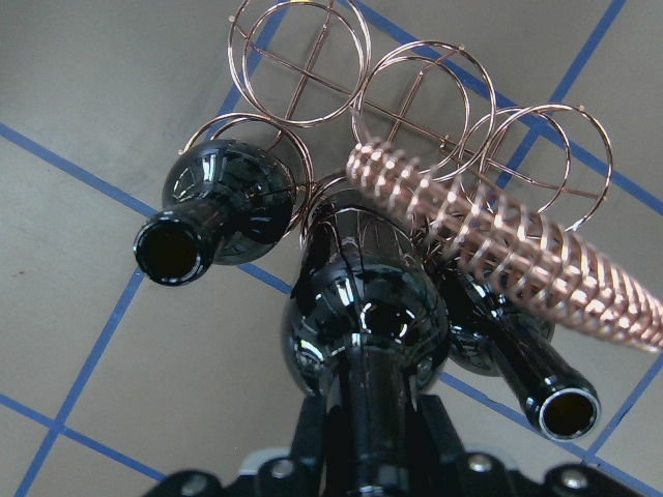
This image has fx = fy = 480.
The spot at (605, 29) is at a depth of 40 cm.
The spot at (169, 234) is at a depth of 17 cm.
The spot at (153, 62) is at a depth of 40 cm.
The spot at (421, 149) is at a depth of 42 cm.
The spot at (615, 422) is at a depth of 48 cm.
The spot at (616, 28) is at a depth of 40 cm.
